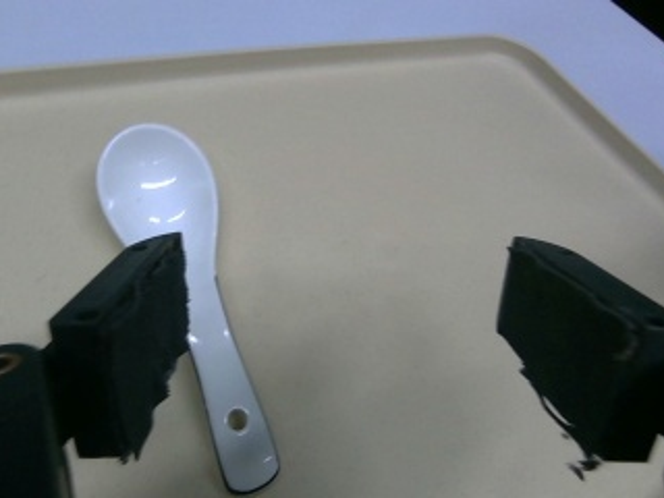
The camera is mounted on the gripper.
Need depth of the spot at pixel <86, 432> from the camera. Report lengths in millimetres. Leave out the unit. 66
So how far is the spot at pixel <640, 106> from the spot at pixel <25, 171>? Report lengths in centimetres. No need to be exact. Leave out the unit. 39
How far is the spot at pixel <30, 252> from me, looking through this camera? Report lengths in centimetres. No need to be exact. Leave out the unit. 16
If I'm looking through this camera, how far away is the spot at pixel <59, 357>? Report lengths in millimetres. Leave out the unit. 63
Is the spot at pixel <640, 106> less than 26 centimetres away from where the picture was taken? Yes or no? No
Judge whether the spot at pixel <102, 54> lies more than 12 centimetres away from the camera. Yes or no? Yes
